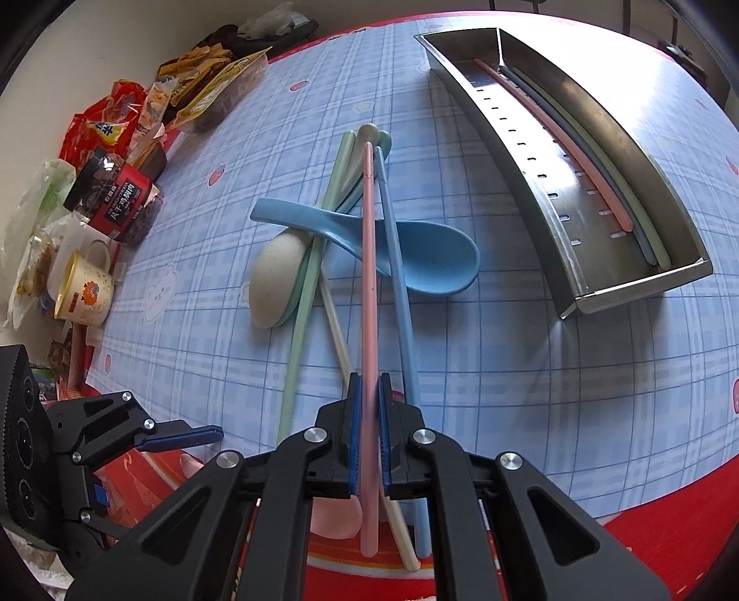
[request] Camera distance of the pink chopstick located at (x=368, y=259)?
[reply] 13.3 centimeters
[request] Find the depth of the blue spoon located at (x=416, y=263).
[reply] 13.8 centimeters
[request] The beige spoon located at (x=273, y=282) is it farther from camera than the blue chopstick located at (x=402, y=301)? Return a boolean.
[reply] true
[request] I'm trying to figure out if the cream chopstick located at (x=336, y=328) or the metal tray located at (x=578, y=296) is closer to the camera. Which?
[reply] the metal tray
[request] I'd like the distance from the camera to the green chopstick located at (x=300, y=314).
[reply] 15.2 centimeters
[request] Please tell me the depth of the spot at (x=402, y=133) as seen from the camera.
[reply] 18.7 centimeters
